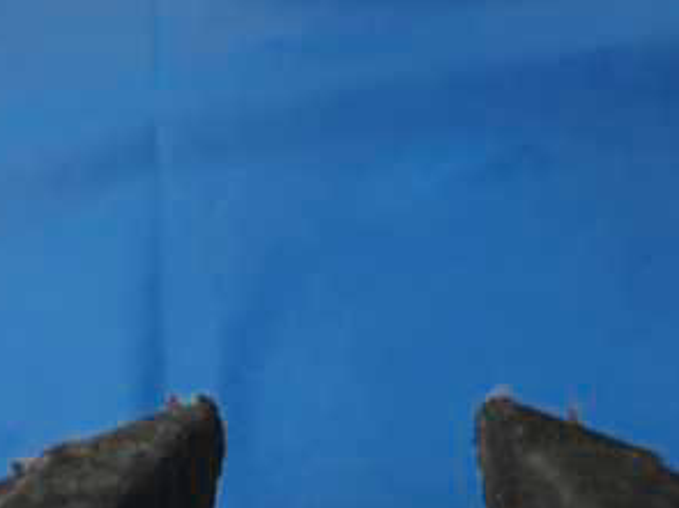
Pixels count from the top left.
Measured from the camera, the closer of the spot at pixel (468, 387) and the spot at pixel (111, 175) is the spot at pixel (468, 387).
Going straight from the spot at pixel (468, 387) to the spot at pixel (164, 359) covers 107 millimeters.
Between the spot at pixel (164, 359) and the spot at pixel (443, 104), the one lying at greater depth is the spot at pixel (443, 104).
